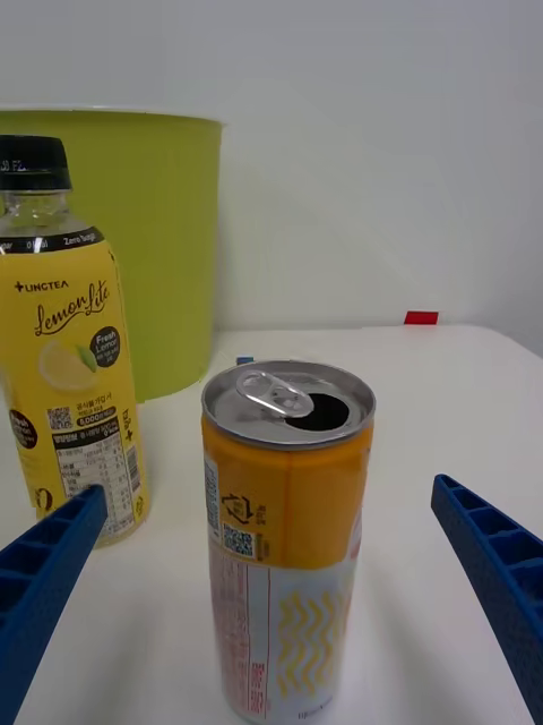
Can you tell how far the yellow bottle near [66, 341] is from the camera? The yellow bottle near [66, 341] has a depth from the camera of 195 mm.
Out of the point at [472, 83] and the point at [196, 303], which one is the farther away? Between the point at [472, 83] and the point at [196, 303], the one lying at greater depth is the point at [472, 83].
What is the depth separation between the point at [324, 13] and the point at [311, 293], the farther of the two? Depth-wise, the point at [311, 293] exceeds the point at [324, 13] by 135 mm.
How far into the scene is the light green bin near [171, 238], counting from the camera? Seen from the camera, the light green bin near [171, 238] lies at a depth of 359 mm.
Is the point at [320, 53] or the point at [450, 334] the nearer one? Depth-wise, of the point at [320, 53] and the point at [450, 334], the nearer is the point at [320, 53].
